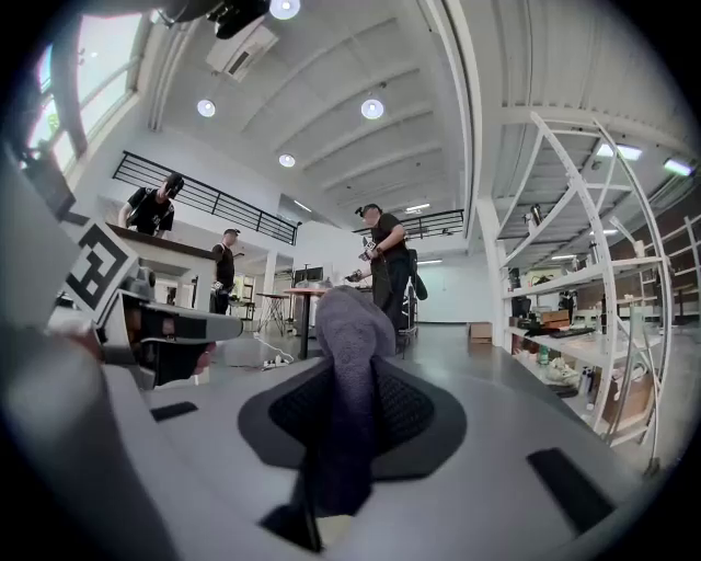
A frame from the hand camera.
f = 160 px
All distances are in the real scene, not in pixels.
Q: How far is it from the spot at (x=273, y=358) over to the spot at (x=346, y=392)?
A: It comes to 1.84 meters.
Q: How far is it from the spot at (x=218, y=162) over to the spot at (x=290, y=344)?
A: It comes to 5.99 meters.
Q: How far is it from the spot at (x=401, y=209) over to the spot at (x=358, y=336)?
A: It comes to 8.60 meters.
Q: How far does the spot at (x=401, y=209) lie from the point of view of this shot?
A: Close to 7.69 meters.
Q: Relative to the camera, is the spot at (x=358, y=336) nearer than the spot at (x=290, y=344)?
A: yep
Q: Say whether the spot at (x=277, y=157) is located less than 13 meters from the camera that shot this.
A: yep
